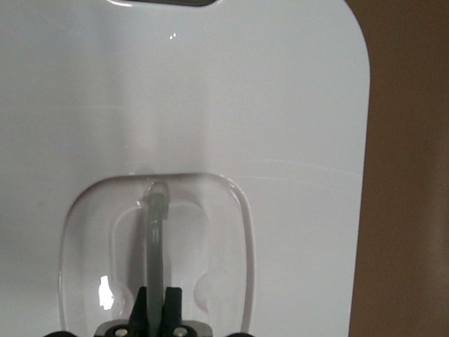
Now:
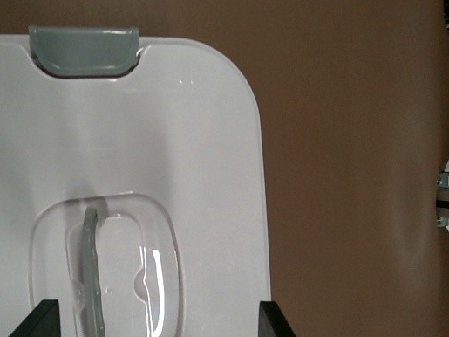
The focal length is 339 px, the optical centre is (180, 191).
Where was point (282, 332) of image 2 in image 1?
on the gripper
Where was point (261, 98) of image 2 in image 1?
hidden
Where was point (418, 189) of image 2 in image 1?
out of view
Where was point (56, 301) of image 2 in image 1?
on the gripper
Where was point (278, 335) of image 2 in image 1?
on the gripper
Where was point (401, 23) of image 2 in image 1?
out of view
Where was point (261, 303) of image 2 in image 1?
on the gripper
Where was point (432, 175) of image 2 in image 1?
out of view
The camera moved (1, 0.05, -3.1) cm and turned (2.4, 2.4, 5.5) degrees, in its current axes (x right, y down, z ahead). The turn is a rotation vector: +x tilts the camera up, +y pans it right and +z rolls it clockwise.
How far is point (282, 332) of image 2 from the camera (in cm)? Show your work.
Match in image 1: it moves with the camera, so can't triangulate
Depth ≈ 12.1 cm
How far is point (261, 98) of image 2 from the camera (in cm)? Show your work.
Match in image 1: hidden, so can't triangulate
Depth ≈ 40.5 cm
